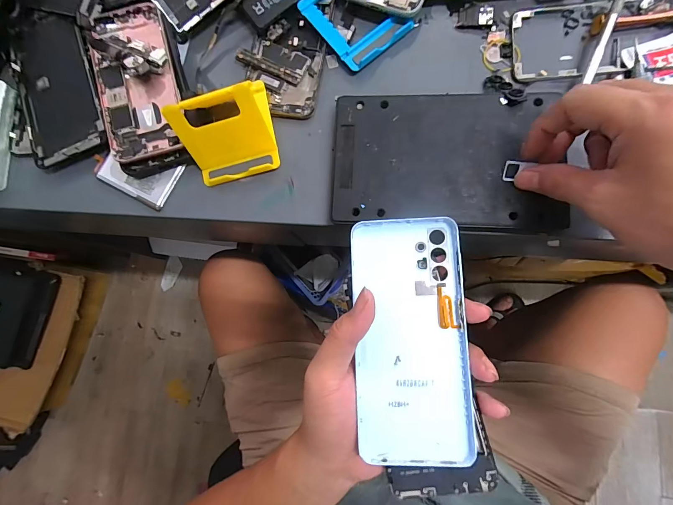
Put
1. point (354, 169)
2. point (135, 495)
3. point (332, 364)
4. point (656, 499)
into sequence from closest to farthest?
point (332, 364)
point (354, 169)
point (656, 499)
point (135, 495)

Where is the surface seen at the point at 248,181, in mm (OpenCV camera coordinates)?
(-77, -63, 296)

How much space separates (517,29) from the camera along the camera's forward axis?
0.289 meters

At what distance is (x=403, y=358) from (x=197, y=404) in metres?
0.962

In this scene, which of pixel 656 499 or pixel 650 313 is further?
pixel 656 499

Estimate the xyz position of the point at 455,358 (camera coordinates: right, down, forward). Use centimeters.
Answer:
(8.2, 7.2, 23.0)

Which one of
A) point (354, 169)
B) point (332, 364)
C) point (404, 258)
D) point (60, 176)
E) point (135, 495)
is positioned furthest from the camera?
point (135, 495)

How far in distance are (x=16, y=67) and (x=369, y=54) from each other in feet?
1.081

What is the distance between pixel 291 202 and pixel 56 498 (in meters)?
1.305

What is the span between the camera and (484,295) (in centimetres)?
95.0

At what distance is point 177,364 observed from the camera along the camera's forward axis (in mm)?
1011

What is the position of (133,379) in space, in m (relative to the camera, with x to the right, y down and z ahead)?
(-0.610, 0.380, 1.005)

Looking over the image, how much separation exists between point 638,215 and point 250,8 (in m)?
0.331

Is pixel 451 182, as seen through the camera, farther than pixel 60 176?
No

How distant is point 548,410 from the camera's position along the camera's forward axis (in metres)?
0.427

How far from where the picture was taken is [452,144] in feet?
0.873

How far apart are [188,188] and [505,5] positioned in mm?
322

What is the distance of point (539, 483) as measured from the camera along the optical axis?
16.27 inches

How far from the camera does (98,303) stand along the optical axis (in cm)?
104.6

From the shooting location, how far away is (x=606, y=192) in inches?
7.18

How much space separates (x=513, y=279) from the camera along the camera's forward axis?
918mm

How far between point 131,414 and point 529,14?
4.088 ft

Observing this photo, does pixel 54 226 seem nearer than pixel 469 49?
No
